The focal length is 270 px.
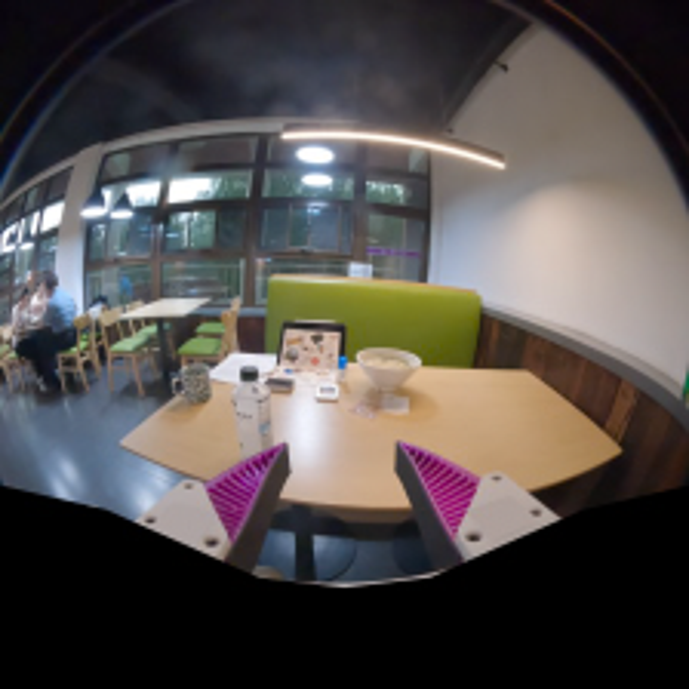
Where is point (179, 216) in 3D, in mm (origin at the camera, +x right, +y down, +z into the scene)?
(-2244, -1702, 2804)

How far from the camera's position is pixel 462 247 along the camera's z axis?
237.0 centimetres

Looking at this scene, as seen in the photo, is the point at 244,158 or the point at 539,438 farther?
the point at 244,158

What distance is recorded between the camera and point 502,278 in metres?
1.713

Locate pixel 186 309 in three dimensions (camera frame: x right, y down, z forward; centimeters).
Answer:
(-146.3, -31.0, 213.2)

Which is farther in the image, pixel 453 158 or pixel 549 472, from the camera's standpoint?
pixel 453 158

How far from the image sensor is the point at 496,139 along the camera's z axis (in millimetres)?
1408

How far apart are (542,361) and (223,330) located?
2597 mm

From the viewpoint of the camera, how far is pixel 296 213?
10.056ft

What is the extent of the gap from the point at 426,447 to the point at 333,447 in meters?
0.200

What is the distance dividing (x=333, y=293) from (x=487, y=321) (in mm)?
930

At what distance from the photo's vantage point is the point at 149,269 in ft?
9.485

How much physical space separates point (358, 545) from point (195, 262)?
3546mm

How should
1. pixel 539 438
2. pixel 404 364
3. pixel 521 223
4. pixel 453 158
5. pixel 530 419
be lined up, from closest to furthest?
1. pixel 539 438
2. pixel 530 419
3. pixel 404 364
4. pixel 521 223
5. pixel 453 158

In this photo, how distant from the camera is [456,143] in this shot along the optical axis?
99.2 cm

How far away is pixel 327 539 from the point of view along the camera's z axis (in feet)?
3.159

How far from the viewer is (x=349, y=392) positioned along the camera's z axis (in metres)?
0.796

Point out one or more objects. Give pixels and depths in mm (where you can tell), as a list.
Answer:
- green sofa (370, 315): 1515 mm
- counter (462, 432): 592 mm
- round ceiling light (312, 155): 1835 mm
- clear bowl-like container (386, 373)
